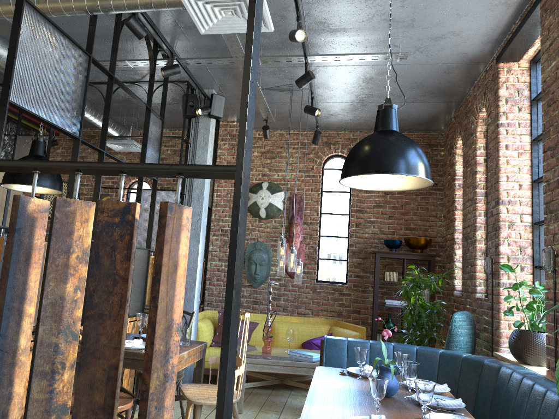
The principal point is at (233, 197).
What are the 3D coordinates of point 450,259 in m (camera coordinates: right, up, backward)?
(2.52, -0.73, -5.60)

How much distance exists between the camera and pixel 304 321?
20.4 ft

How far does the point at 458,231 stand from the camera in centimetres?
547

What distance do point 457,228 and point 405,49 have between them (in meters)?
2.31

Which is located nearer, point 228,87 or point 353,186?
point 353,186

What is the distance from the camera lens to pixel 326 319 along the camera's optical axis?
6243 mm

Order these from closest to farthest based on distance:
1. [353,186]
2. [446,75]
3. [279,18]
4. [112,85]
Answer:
1. [353,186]
2. [112,85]
3. [279,18]
4. [446,75]

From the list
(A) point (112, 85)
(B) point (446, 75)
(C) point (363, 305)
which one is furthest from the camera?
(C) point (363, 305)

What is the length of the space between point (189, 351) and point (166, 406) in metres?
2.77

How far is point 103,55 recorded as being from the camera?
191 inches

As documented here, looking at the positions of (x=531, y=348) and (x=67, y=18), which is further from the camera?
(x=67, y=18)

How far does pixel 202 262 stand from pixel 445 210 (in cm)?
312

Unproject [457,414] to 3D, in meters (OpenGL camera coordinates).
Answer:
(1.12, -1.09, -2.41)

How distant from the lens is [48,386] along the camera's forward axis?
0.67 metres

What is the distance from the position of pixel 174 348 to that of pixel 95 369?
112mm

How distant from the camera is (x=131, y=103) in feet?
20.4

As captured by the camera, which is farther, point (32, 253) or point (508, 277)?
point (508, 277)

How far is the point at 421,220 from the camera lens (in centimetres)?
622

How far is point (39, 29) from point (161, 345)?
8.75 feet

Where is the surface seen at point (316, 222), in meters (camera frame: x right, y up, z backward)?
(1.13, -0.35, -6.51)

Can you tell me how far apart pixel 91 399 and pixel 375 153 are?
2277 mm

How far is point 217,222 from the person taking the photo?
6456 millimetres

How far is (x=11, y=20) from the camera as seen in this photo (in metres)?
3.97
